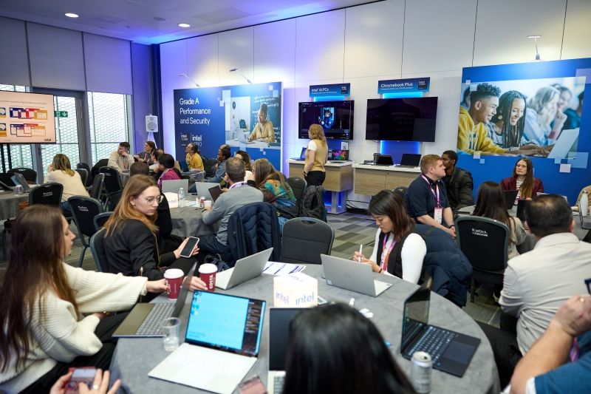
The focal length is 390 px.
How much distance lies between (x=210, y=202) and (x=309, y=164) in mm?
3110

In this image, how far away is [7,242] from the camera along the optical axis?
580 cm

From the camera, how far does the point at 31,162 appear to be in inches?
372

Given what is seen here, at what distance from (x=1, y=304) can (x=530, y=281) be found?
2.32 meters

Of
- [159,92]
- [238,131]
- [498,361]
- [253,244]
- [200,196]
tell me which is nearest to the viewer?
[498,361]

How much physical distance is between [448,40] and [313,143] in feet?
9.40

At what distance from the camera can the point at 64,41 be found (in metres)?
9.63

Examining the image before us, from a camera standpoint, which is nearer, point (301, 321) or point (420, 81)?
point (301, 321)

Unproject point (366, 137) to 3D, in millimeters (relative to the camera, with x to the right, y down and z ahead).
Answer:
(1375, -1166, 7531)

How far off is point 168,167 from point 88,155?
19.2ft

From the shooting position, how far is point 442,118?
266 inches

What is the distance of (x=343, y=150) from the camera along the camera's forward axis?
7980 millimetres

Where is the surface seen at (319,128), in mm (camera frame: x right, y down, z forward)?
(452, -1293, 7270)

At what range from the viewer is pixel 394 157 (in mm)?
7461

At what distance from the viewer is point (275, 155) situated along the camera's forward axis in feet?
29.7

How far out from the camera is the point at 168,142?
11633mm

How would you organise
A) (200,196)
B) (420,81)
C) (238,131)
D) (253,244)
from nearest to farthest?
(253,244)
(200,196)
(420,81)
(238,131)

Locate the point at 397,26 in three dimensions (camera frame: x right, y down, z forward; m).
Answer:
(1.87, -3.12, 7.07)

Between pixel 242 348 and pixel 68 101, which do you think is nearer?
pixel 242 348

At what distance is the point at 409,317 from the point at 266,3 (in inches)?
288

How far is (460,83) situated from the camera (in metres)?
6.51

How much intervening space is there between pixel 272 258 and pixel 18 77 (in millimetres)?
8902

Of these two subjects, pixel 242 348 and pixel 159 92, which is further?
pixel 159 92
